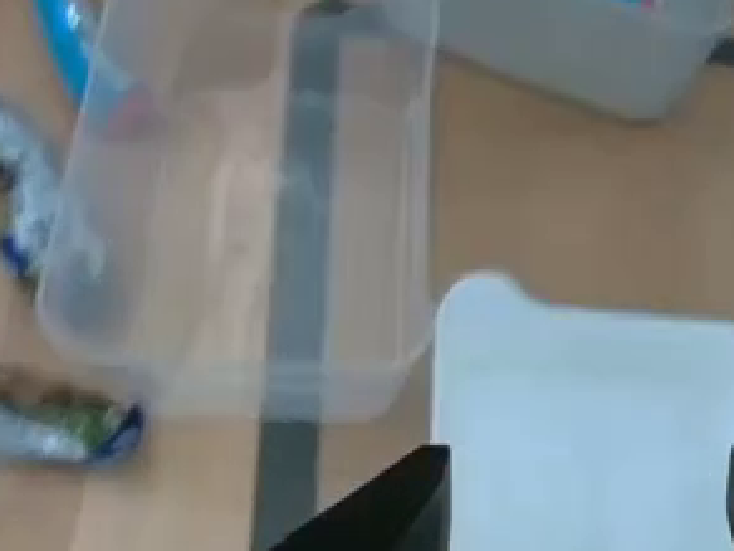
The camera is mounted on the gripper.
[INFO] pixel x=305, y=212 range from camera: 41.8 cm
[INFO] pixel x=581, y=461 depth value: 35.4 cm
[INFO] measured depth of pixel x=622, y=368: 35.6 cm
